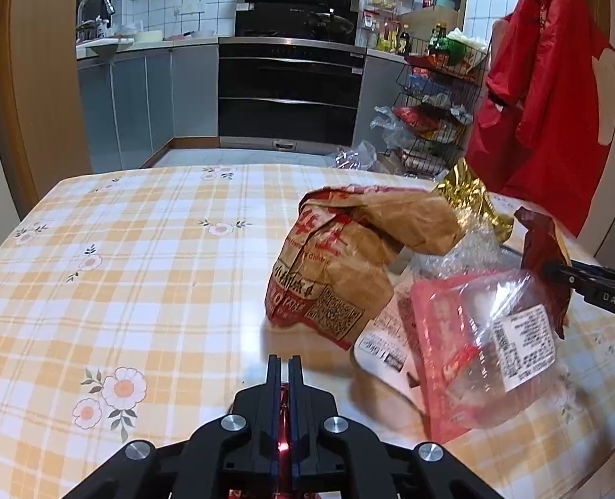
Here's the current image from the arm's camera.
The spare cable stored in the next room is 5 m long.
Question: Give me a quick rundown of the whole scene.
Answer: A table with a checked, flowered cloth has a crumpled brown paper bag, clear and red plastic packaging, and a gold foil wrapper piled toward the right. Behind it is a kitchen with grey cabinets, a black oven-like appliance and a cluttered wire rack. Red fabric hangs at the upper right.

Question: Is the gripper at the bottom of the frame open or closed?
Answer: It's closed or very nearly closed.

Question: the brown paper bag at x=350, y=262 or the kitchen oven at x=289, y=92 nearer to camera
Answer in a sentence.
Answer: In this photo, of the brown paper bag at x=350, y=262 and the kitchen oven at x=289, y=92, the one closer to the camera is the brown paper bag.

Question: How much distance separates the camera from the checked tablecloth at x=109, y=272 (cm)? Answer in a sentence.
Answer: The checked tablecloth at x=109, y=272 is at a depth of 28.8 centimeters.

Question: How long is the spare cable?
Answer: 5 m

